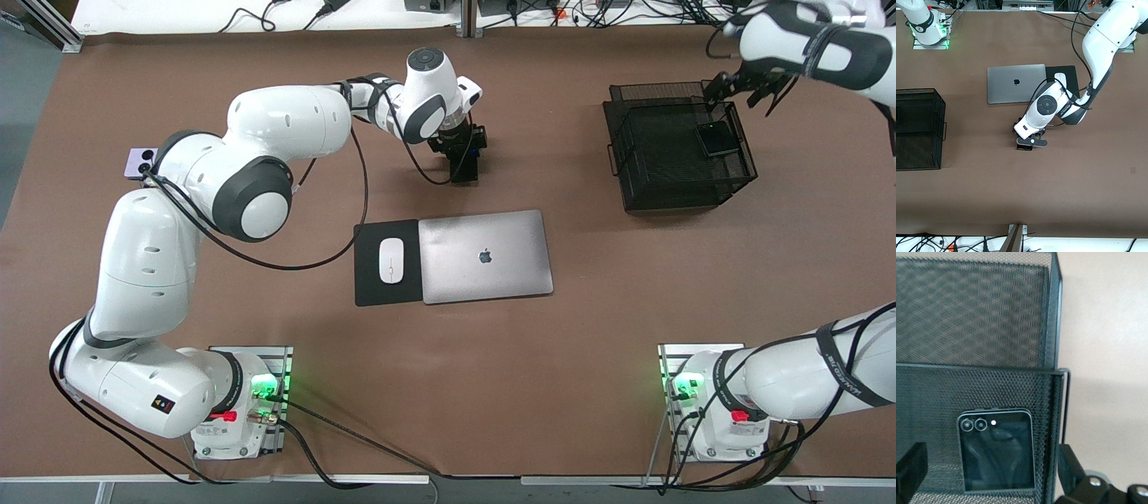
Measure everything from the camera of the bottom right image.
[INFO] end effector tip to the folded phone at (995, 450) distance (cm): 5
